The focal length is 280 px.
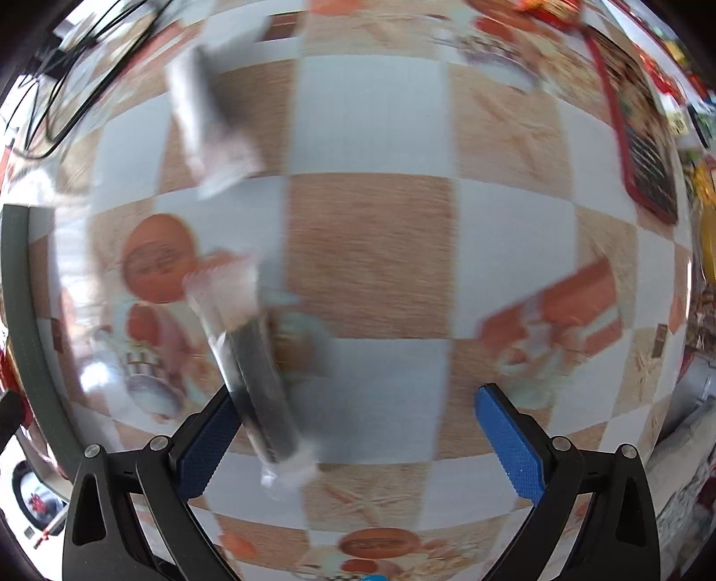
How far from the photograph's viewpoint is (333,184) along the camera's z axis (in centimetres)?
10.1

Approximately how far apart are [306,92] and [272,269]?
7.9 cm

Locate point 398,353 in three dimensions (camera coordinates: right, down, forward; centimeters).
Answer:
(1.6, 2.5, 11.0)

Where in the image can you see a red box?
(645, 147)

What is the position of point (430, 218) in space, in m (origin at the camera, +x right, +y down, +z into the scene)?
(0.028, -0.028, 0.103)

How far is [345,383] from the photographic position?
112 mm

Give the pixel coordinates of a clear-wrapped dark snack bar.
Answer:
(255, 371)

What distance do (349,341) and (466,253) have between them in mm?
59

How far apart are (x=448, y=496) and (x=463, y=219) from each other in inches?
5.90

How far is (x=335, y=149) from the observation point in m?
0.099

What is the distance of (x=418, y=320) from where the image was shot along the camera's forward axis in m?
0.108

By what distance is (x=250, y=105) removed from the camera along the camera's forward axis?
96 millimetres

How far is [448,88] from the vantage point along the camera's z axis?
0.305 feet

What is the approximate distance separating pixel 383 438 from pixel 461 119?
0.148 meters

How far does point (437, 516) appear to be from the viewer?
12.3 centimetres

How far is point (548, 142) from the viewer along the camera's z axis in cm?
9.6
